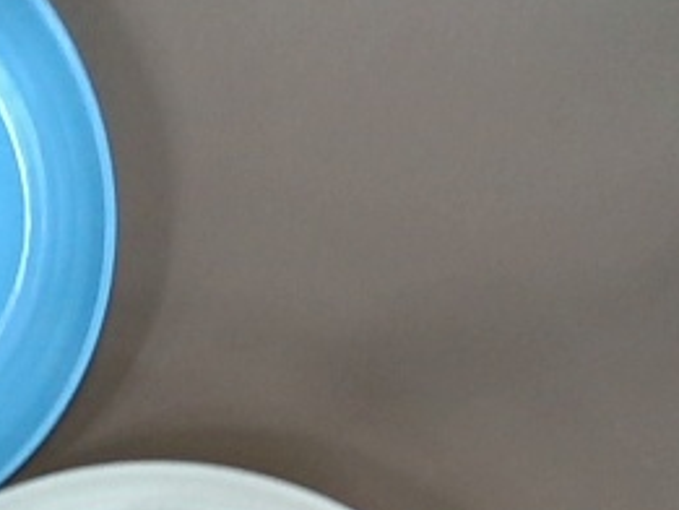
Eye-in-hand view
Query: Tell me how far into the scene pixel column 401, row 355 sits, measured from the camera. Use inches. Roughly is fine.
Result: Estimated at 12 inches.
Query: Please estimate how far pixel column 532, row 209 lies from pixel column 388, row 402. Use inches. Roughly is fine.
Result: Straight line: 3 inches.
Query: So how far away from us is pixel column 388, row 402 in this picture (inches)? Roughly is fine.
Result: Roughly 12 inches.
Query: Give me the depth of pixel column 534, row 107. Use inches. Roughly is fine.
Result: Approximately 11 inches.
